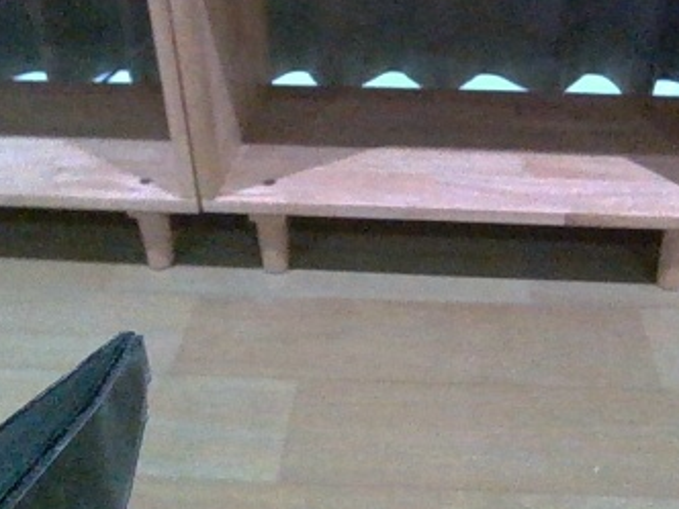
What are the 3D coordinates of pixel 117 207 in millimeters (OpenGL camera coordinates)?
(-251, 55, -949)

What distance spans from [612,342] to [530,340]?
86 mm

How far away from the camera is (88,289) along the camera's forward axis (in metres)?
0.94

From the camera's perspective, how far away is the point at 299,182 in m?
0.95

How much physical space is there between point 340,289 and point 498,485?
292 mm

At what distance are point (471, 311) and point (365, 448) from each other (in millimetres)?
207

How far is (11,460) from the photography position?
3.16 inches

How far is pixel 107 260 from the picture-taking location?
3.158ft

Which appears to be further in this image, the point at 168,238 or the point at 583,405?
the point at 168,238

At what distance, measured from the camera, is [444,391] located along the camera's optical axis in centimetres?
81.2

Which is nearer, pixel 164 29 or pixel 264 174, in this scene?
pixel 164 29

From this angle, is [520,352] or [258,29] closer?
[520,352]

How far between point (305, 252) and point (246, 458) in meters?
0.28

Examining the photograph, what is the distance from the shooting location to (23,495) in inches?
3.08

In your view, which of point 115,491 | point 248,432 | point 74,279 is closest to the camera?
point 115,491

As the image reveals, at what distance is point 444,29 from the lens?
3.475 feet

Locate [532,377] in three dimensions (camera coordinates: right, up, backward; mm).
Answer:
(194, -123, -818)

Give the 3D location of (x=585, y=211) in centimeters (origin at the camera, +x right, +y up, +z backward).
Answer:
(27.3, 4.7, -88.4)

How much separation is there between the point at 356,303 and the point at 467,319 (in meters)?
0.12

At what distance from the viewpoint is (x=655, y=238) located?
0.95 meters

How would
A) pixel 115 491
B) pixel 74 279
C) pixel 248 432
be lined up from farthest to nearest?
pixel 74 279 → pixel 248 432 → pixel 115 491

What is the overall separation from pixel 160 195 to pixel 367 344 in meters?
0.29

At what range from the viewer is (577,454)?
2.440ft
